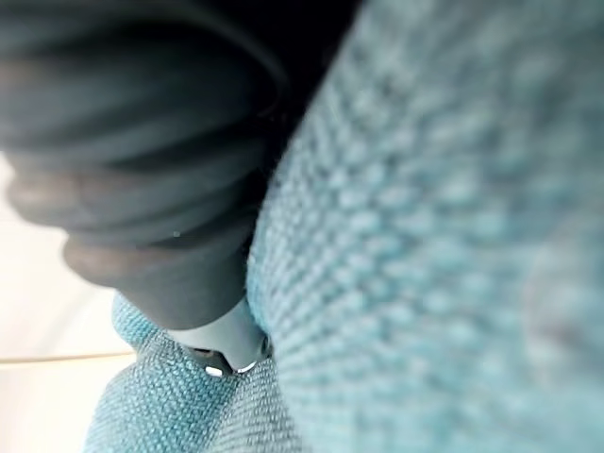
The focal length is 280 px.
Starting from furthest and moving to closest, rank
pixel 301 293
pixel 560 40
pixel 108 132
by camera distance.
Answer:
pixel 301 293 → pixel 108 132 → pixel 560 40

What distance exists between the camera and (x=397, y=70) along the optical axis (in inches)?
1.73

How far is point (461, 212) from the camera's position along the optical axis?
48 mm

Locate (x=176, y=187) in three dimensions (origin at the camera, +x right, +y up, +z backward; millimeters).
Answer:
(-28, 12, -68)

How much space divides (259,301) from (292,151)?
59 millimetres

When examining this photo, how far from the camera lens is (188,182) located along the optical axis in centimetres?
6.9

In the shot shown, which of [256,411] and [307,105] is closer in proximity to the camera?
[307,105]

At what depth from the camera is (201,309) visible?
0.11 metres

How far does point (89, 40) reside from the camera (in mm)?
36

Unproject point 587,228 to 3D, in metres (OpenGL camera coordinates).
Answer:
(0.040, 0.001, -0.039)

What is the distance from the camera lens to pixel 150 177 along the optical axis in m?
0.07

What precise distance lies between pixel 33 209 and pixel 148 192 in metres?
0.03

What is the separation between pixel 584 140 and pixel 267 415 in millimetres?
111

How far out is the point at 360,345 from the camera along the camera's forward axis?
0.06 meters

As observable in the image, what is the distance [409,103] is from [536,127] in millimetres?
18

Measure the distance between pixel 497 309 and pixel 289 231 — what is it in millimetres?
47

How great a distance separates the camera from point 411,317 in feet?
0.18

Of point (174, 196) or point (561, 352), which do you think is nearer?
point (561, 352)

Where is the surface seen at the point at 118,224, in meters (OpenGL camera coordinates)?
(-0.040, 0.003, -0.064)

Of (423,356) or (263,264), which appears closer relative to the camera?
(423,356)

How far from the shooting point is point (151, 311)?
96 millimetres

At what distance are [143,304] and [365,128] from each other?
82 mm

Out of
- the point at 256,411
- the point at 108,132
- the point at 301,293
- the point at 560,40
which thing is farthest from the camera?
the point at 256,411
